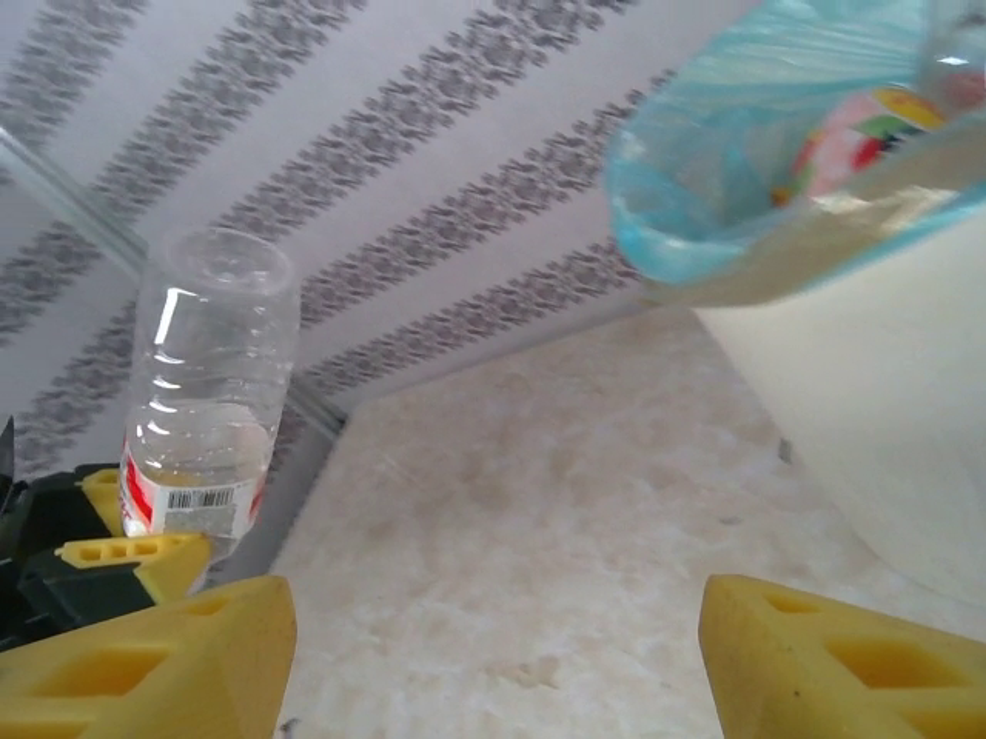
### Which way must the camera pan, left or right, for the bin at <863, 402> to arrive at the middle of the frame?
right

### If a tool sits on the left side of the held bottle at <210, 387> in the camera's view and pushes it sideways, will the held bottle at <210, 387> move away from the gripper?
no

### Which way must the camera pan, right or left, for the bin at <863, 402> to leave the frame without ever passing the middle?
left

